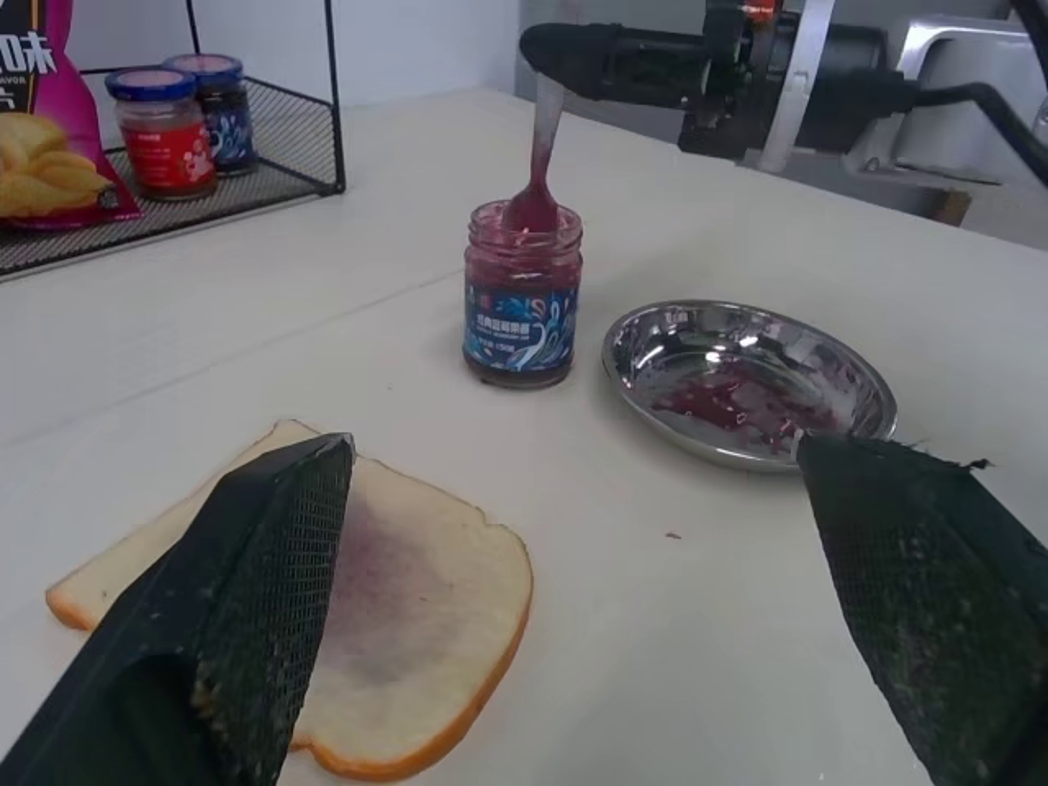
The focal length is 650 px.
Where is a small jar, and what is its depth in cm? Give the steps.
Pixel: (521, 274)
Edge pixels: (510, 387), (526, 232)
Span in pixels = √((526 − 510)² + (387 − 232)²) = 156 px
True span ≈ 7.7 cm
Distance = focal length × true span ÷ span in pixels = 650 × 7.7 ÷ 156 = 32.1 cm
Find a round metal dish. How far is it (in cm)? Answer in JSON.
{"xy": [729, 380], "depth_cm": 34.1}
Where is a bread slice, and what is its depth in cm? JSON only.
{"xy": [431, 596], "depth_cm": 21.2}
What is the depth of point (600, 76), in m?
0.263
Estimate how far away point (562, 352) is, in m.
0.324
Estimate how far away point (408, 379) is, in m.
0.327
